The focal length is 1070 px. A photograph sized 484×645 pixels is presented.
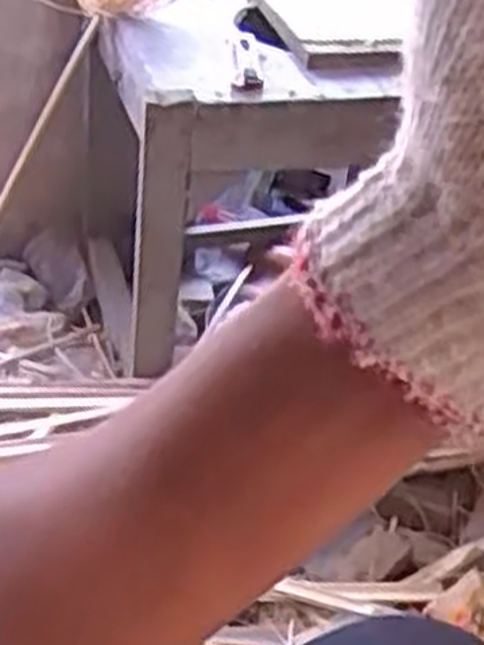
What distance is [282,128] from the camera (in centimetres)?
112.2

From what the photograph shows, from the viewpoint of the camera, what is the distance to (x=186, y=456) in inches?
10.10

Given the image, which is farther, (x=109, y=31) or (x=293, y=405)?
(x=109, y=31)

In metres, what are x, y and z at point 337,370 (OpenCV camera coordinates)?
(0.020, 0.010, 0.222)

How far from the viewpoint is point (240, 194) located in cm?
185.5

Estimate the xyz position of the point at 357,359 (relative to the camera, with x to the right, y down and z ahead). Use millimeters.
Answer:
(22, 7, 209)

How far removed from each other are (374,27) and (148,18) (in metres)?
0.297

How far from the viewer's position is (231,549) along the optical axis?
0.256m

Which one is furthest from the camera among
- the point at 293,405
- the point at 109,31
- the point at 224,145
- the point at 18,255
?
the point at 18,255

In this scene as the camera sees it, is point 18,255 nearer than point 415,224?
No

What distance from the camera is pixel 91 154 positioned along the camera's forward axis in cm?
155.6

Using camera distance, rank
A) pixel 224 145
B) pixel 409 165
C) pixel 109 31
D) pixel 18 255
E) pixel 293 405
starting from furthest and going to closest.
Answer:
pixel 18 255, pixel 109 31, pixel 224 145, pixel 293 405, pixel 409 165

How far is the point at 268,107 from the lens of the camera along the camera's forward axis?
1117mm

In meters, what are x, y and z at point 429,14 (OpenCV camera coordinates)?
(0.029, -0.047, 0.169)

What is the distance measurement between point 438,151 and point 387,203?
20mm

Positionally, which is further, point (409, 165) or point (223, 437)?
point (223, 437)

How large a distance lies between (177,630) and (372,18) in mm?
1252

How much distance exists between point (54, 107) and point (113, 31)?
0.746 feet

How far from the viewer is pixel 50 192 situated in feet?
5.323

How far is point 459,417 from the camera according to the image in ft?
0.696

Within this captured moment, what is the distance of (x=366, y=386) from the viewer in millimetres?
220

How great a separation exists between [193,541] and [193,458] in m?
0.022
